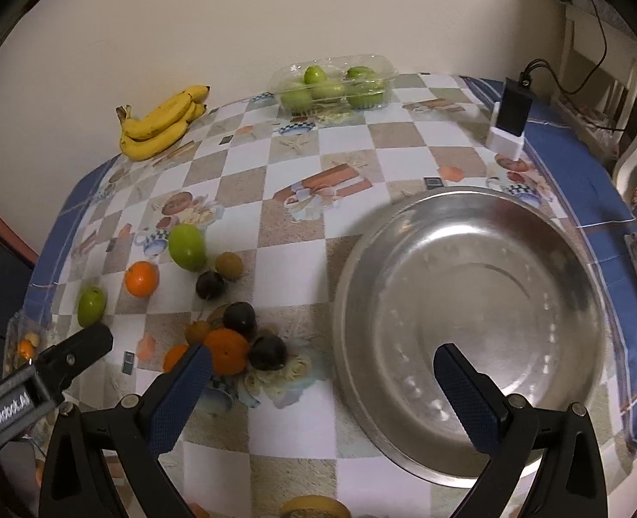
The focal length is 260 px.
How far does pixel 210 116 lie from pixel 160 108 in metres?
0.111

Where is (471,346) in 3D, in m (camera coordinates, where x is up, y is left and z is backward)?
(-0.065, -0.115, -0.165)

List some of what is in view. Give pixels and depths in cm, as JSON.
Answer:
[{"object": "empty steel basin", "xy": [471, 335], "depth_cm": 16.9}, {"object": "fruit-strewn table", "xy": [305, 241], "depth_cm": 23.9}]

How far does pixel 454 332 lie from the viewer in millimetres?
173

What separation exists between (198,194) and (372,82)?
0.276 m

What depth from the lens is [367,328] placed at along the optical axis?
181 mm

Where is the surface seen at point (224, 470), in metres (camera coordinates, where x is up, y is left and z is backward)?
(-0.165, 0.075, -0.146)

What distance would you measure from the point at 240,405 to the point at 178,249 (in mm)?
154

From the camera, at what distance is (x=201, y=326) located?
0.640 ft

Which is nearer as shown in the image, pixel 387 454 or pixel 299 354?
pixel 387 454

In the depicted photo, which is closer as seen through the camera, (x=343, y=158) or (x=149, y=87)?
(x=343, y=158)

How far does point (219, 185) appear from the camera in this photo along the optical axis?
12.07 inches

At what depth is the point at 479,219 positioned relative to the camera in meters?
0.206

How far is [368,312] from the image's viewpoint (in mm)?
187

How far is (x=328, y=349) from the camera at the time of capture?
0.187 metres

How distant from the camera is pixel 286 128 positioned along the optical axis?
1.124 ft

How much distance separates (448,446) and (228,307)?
19.5cm

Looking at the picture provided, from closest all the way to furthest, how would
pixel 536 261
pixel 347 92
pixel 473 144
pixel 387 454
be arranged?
pixel 387 454, pixel 536 261, pixel 473 144, pixel 347 92
